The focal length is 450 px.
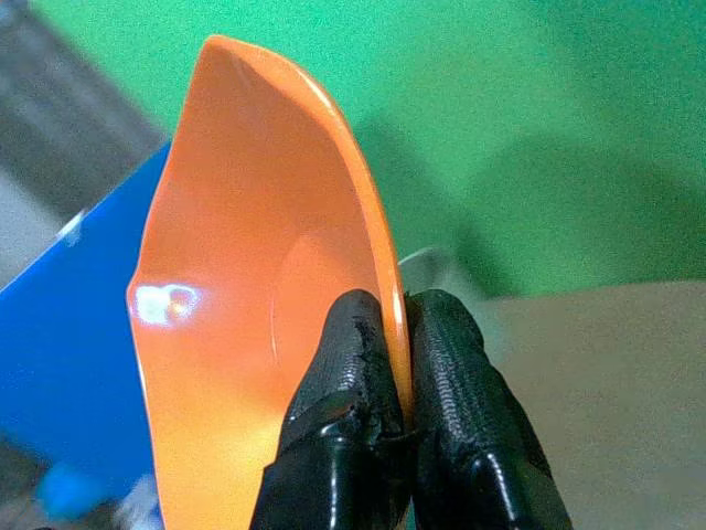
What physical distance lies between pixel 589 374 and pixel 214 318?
8.50 inches

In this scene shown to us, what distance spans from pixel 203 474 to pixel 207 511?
16 mm

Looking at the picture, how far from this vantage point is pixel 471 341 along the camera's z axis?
2.88 inches

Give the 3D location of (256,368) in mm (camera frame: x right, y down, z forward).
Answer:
(-45, 50, 208)

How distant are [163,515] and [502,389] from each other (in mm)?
183

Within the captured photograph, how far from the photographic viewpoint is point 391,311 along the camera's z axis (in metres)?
0.077

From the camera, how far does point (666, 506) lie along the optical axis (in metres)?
0.192

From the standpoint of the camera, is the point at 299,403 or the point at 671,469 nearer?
the point at 299,403

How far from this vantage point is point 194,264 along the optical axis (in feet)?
0.718

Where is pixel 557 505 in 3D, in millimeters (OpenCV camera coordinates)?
(26, 31, 56)

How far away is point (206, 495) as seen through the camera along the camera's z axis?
0.190m

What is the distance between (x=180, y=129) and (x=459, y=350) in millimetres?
153

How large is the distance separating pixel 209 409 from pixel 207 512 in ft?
0.142

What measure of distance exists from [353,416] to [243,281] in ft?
0.521

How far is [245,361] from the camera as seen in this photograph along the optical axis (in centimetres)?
21.0

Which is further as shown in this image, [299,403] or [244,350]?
[244,350]

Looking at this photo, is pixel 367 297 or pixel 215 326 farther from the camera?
pixel 215 326

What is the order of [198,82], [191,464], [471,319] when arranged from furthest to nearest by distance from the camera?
[191,464], [198,82], [471,319]

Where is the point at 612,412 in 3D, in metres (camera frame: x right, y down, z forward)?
(0.138, 0.081, 0.237)

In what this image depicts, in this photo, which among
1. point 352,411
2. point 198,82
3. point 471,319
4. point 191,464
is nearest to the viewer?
point 352,411

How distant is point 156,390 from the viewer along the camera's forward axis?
0.707 feet

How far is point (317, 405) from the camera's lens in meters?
0.064

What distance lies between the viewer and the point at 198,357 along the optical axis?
218 mm
